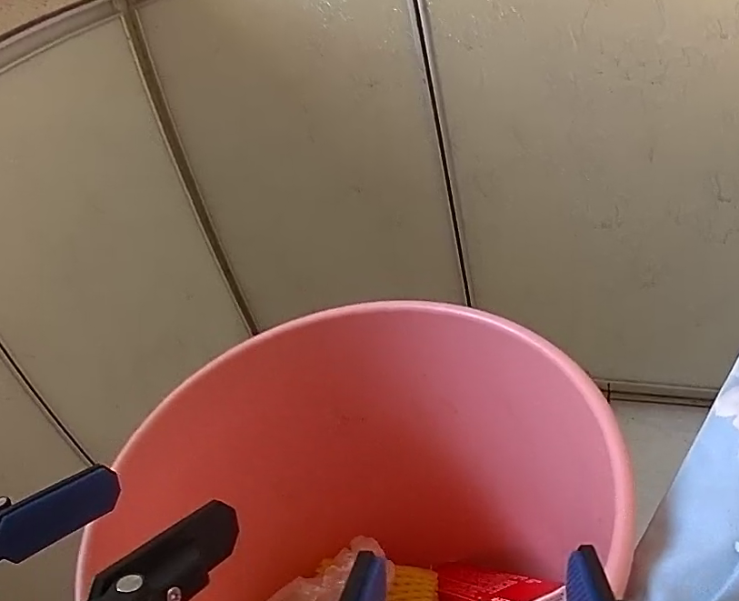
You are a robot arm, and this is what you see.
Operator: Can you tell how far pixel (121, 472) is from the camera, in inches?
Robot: 9.1
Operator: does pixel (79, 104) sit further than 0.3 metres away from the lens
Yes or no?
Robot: Yes.
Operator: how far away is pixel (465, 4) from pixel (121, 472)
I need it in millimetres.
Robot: 512
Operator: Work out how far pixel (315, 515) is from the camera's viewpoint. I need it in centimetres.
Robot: 30.9
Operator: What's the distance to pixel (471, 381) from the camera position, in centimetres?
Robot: 25.8
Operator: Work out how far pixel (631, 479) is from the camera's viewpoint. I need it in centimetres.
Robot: 15.7
